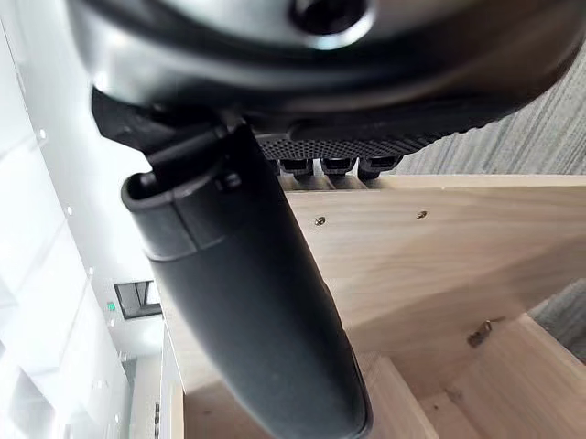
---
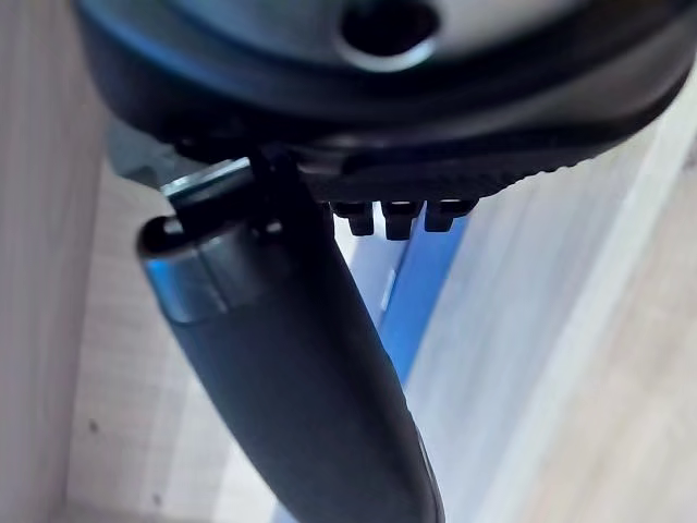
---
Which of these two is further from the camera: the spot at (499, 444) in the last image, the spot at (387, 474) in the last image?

spot at (499, 444) in the last image

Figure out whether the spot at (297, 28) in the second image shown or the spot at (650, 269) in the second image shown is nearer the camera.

spot at (297, 28) in the second image shown

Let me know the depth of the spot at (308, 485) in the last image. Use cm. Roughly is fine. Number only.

7

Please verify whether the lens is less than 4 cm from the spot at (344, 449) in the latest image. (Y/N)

N.

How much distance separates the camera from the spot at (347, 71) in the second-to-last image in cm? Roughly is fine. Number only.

5

